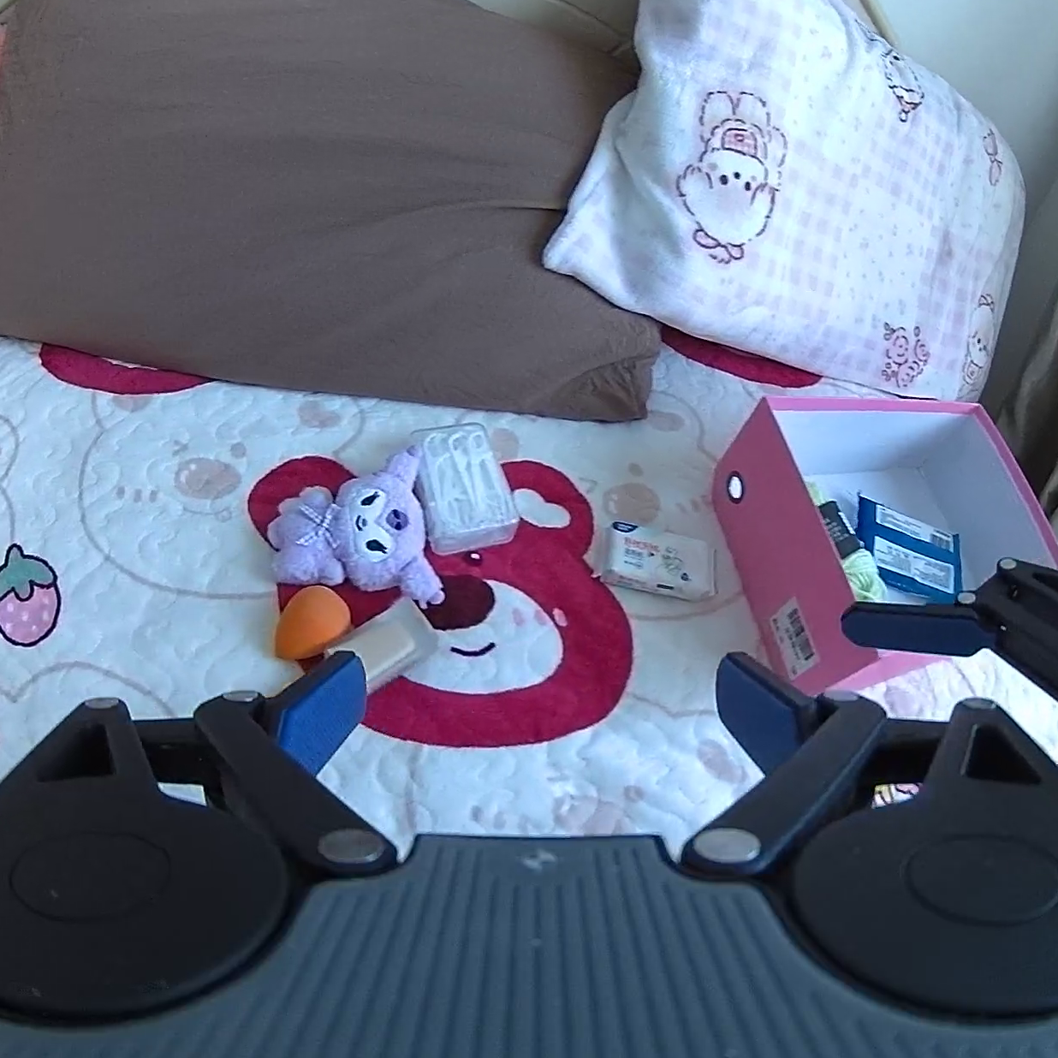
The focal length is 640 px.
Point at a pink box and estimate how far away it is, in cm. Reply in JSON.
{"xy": [936, 460], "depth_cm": 56.4}
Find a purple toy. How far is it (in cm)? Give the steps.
Pixel: (365, 537)
Edge pixels: (276, 554), (425, 526)
Span in the image = √((425 - 276)² + (554 - 526)²) = 152 px
Real span ≈ 9.7 cm
Depth = focal length × real span / span in the image = 640 × 9.7 / 152 = 40.8 cm
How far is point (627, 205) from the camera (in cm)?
45.2
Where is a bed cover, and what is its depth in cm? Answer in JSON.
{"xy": [132, 488], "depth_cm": 39.8}
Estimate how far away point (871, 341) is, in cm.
59.4
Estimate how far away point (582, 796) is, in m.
0.36
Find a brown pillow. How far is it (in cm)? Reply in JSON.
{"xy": [294, 186], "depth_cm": 39.1}
